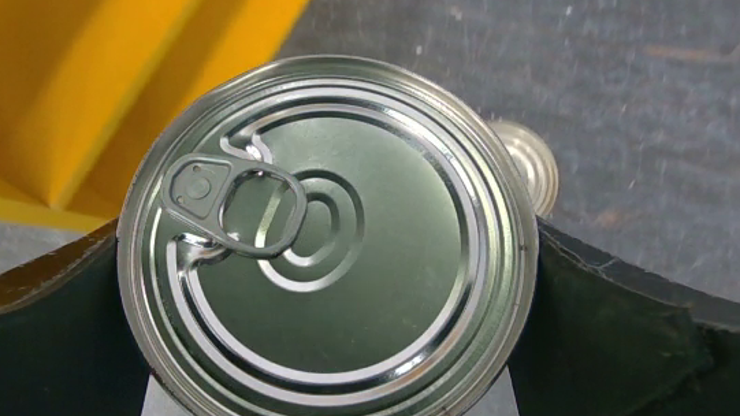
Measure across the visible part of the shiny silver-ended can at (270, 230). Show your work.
Physical span ≈ 8.3 cm
Edges: (139, 170), (513, 343)
Span in pixels = sqrt((513 - 139)^2 + (343 - 170)^2) = 412 px
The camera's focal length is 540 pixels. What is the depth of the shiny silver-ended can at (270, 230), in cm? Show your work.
Distance = focal length * physical span / span in pixels = 540 * 8.3 / 412 = 10.9 cm
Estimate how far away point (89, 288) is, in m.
0.092
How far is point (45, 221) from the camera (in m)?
0.298
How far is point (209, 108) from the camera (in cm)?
12.1
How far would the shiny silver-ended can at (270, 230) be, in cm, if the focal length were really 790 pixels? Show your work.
Distance = focal length * physical span / span in pixels = 790 * 8.3 / 412 = 15.9 cm
